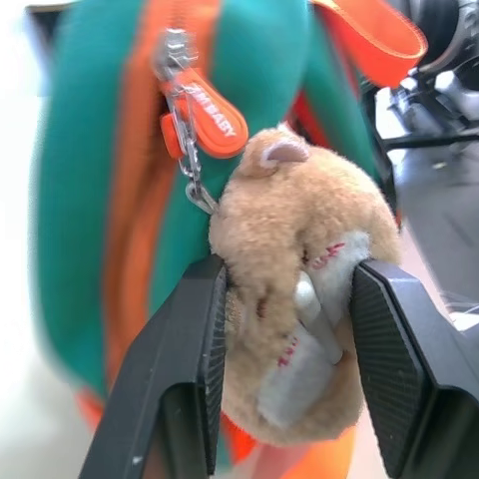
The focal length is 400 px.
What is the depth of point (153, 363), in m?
0.06
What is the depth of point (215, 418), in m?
0.07
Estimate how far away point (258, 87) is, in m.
0.11
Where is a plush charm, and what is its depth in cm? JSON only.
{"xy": [301, 215], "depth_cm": 9.2}
